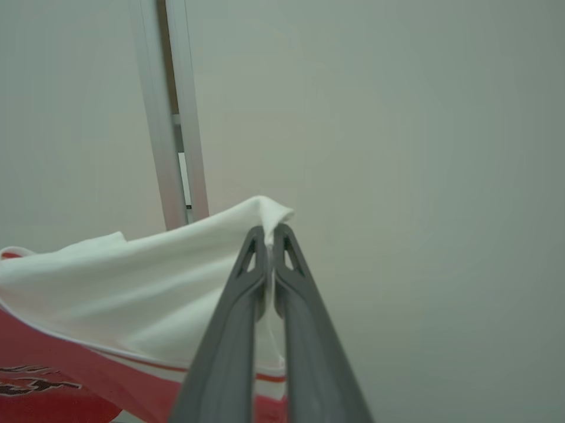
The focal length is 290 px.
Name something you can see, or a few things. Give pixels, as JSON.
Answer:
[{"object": "white sleeve", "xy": [129, 294]}]

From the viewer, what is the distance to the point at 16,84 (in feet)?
1.442

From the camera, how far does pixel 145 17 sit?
0.419 meters

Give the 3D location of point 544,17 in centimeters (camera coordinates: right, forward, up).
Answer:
(35.9, 40.4, 26.6)

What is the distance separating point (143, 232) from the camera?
0.495 meters

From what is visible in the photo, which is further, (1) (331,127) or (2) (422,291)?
(2) (422,291)

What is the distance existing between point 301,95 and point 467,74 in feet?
0.768

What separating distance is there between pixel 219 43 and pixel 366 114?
24.4cm

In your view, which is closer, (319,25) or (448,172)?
(319,25)

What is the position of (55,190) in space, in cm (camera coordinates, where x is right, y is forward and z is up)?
(-40.0, 47.9, 3.8)

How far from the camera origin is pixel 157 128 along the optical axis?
45.6 cm

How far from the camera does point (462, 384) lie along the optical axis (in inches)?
21.89

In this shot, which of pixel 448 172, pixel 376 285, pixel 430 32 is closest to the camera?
pixel 430 32

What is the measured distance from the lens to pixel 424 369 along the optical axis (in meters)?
0.549

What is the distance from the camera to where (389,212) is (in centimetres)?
47.8

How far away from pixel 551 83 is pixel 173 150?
1.855ft

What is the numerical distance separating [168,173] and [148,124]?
85 millimetres

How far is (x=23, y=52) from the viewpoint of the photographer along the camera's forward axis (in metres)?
0.429
